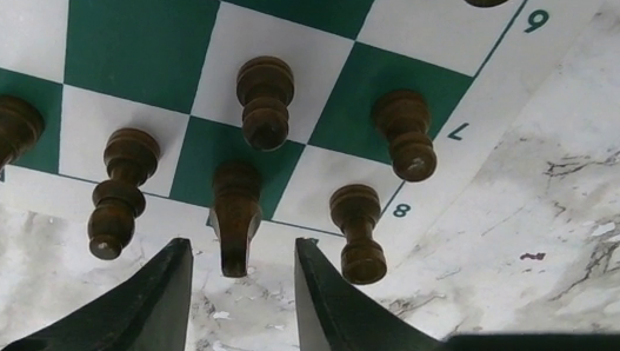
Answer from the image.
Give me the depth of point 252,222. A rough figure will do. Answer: Close to 15 cm.
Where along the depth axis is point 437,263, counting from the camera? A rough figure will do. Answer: It's about 21 cm away.
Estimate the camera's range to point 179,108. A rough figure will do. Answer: About 15 cm.
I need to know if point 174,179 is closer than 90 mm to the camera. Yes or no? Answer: no
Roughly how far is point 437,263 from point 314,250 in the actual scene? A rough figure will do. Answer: 9 cm or so.
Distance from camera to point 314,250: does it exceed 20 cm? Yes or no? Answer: no
